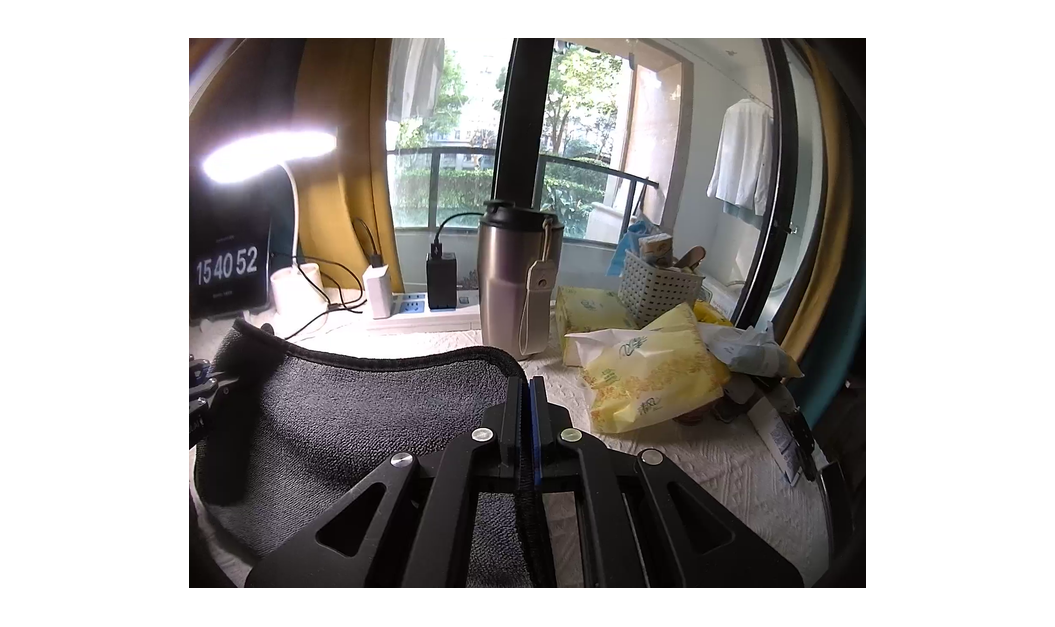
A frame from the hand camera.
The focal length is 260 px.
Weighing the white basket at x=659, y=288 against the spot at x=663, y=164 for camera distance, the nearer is the white basket at x=659, y=288.
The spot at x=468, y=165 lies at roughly 172.8 cm from the camera.
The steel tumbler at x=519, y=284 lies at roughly 24.6 cm from the camera.
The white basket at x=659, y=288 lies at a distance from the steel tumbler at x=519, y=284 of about 18.6 cm.
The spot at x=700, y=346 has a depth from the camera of 15.8 cm.
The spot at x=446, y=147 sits 162.1 cm from the camera.
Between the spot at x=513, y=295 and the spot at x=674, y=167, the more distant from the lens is the spot at x=674, y=167.
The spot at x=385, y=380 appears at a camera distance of 14.6 cm.
